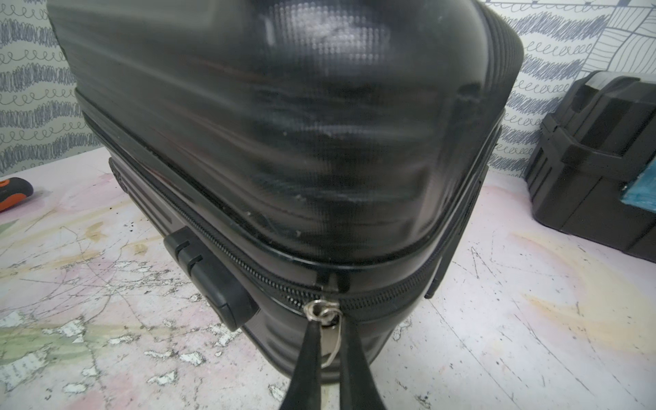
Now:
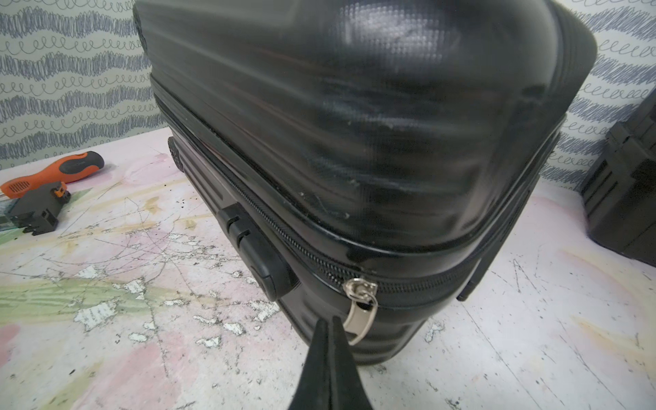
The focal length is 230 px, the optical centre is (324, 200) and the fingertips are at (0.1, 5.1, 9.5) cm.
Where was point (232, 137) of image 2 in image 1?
[170, 155]
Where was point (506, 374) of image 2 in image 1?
[470, 360]
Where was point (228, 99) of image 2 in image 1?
[159, 113]
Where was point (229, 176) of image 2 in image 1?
[171, 198]
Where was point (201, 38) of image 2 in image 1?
[122, 45]
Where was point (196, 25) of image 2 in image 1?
[114, 31]
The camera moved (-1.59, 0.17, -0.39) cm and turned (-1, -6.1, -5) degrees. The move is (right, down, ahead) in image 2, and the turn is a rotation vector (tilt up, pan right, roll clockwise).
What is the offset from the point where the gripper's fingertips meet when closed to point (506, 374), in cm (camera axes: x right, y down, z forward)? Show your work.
In image 1: (470, 360)
Lens distortion: small
Without the rotation = (470, 360) rotated by (1, 6.1, 5) degrees = (489, 380)
Shift in x = 489 - 506 = -17 px
Pixels from centre = 489 - 324 = 165 px
Depth = (focal length * move right - pixels from centre * move ahead) / shift = (230 * (-1.59) - 165 * (-0.39)) / (-17) = (-365.7 - (-64.35)) / (-17) = -301.35 / (-17) = 17.7 cm
Right of the camera ≈ 14.0 cm
Down from the camera ≈ 12.5 cm
Offset = (right, down, depth) - fingertips = (14.0, 12.5, 17.7) - (0.1, 5.1, 9.5) = (13.9, 7.4, 8.2) cm
Would the fingertips close on that exact spot? no
